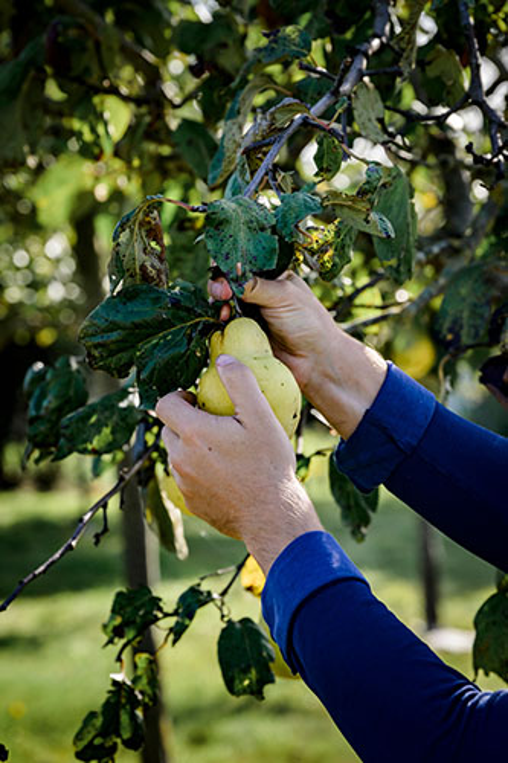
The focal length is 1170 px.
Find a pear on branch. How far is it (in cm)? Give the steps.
Position in the image: (261, 367)
Opposite edges: (212, 334), (298, 421)
Size in pixels = √((298 − 212)² + (421 − 334)²) = 122 px
Actual size ≈ 8.5 cm
Distance from the camera = focal length × actual size ÷ size in pixels = 1170 × 8.5 ÷ 122 = 81.5 cm
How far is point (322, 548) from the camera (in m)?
0.780
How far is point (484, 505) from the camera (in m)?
0.963
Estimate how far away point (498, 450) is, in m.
0.973
